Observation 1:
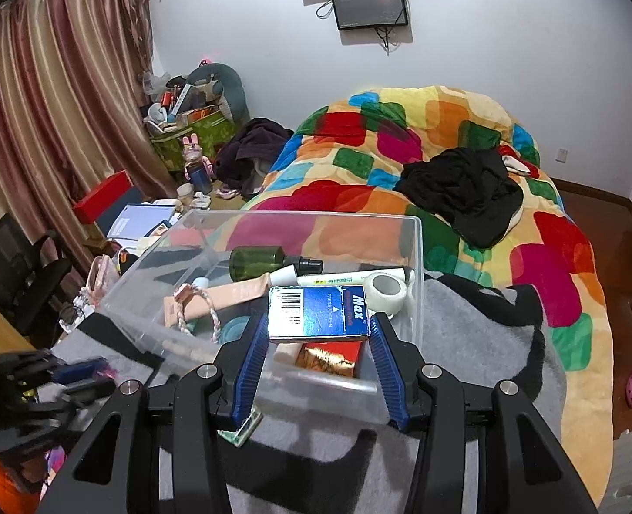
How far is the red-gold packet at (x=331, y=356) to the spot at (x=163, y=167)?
202.5 cm
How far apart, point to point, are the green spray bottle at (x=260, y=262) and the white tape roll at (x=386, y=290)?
12.6 cm
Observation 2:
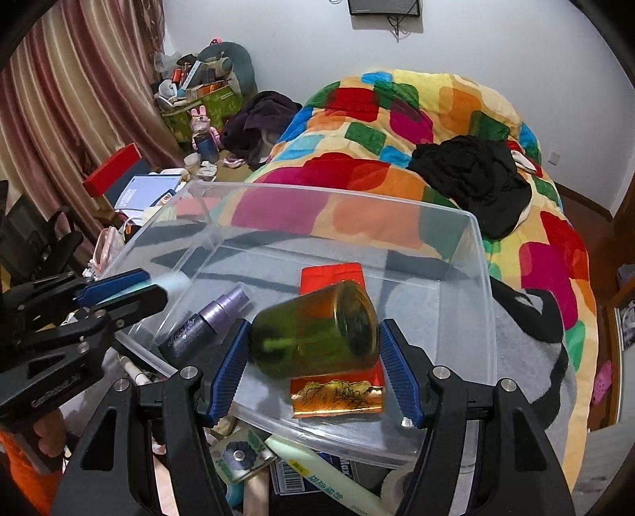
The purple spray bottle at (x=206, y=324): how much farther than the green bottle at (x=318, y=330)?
7.9 cm
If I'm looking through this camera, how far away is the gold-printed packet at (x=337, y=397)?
12.3 cm
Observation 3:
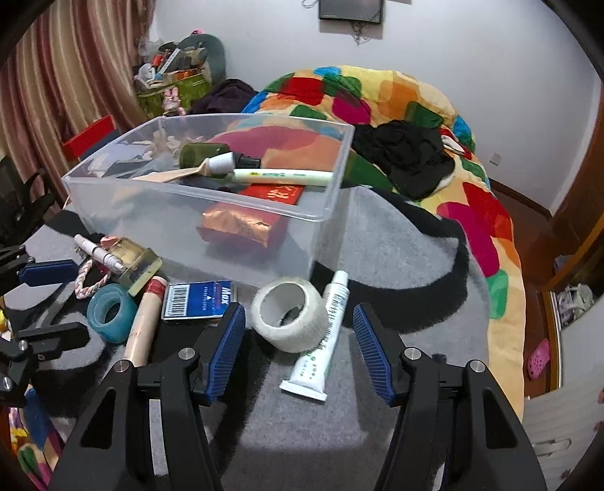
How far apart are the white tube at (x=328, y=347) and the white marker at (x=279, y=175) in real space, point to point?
17.3 cm
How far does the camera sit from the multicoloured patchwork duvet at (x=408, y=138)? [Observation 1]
69.8 cm
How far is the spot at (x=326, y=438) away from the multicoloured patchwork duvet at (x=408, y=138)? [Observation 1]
76.5 cm
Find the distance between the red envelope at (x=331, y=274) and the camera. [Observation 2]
21.1 cm
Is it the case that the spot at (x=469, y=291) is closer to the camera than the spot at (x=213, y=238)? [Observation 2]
yes
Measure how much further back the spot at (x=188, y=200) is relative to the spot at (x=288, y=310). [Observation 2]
11.0 cm
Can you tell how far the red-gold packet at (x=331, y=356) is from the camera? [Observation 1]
18.1 cm
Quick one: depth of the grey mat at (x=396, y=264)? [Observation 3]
17.4 cm
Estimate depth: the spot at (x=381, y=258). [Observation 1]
26.2 cm
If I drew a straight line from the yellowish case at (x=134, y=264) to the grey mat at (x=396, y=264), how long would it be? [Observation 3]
19.9 cm
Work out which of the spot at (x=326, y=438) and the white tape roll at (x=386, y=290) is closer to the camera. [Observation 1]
the spot at (x=326, y=438)
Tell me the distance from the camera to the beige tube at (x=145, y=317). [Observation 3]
11.8 cm
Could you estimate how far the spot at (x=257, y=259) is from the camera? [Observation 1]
26.9 cm
